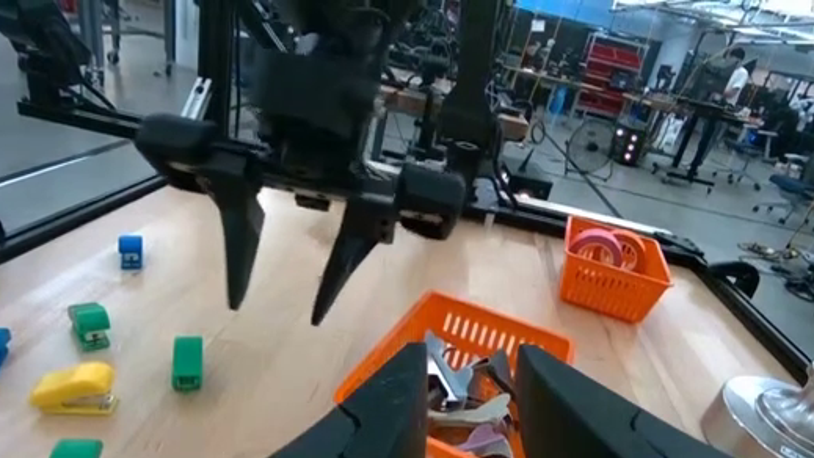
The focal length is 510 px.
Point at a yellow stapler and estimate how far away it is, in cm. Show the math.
Pixel: (74, 389)
Endpoints: (33, 388), (110, 388)
Span in the image = 110 - 33 = 77 px
Actual span ≈ 3.9 cm
Distance from the camera = focal length · actual span / span in the image = 510 · 3.9 / 77 = 25.8 cm
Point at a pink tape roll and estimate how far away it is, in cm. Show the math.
Pixel: (593, 243)
Endpoints: (574, 237), (622, 251)
Span in the image = √((622 - 574)² + (251 - 237)²) = 50 px
Actual span ≈ 5.8 cm
Distance from the camera = focal length · actual span / span in the image = 510 · 5.8 / 50 = 59.2 cm
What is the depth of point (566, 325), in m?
0.500
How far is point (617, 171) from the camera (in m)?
3.915
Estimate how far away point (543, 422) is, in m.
0.085
